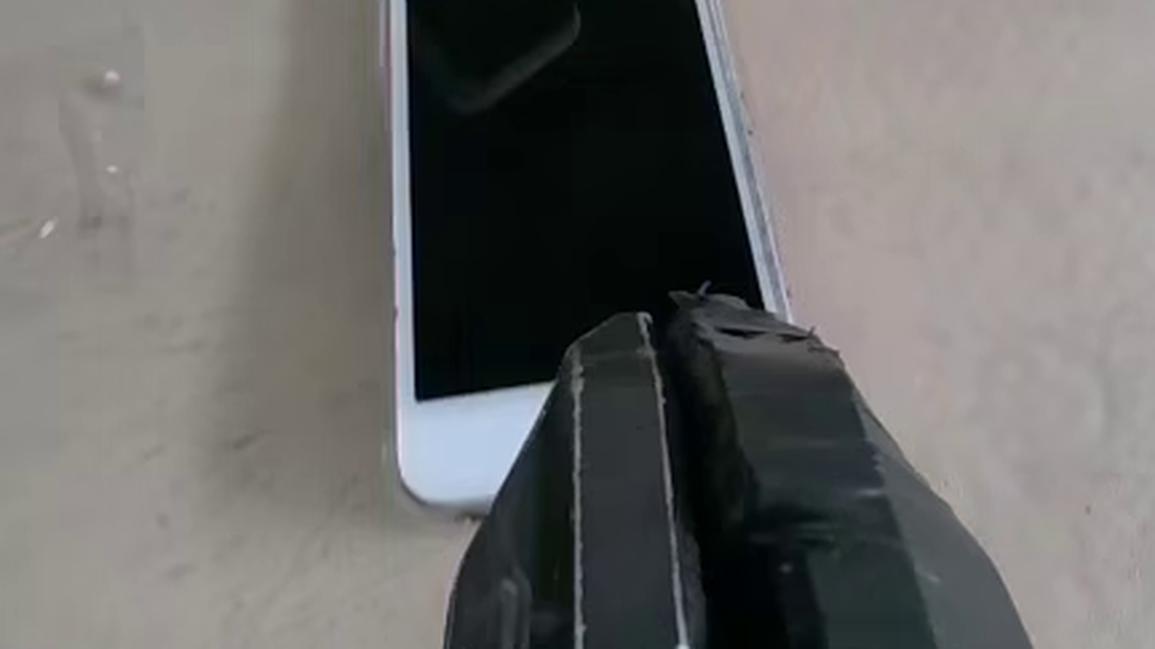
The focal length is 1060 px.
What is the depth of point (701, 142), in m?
0.17
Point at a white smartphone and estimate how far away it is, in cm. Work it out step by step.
Position in the image: (621, 105)
Edges: (393, 205), (747, 151)
Size in the image = sqrt((747 - 393)^2 + (205 - 151)^2) = 358 px
Physical size ≈ 5.9 cm
Distance = focal length * physical size / size in the image = 1060 * 5.9 / 358 = 17.5 cm
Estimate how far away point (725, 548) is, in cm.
6.5
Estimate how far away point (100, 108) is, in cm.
19.8
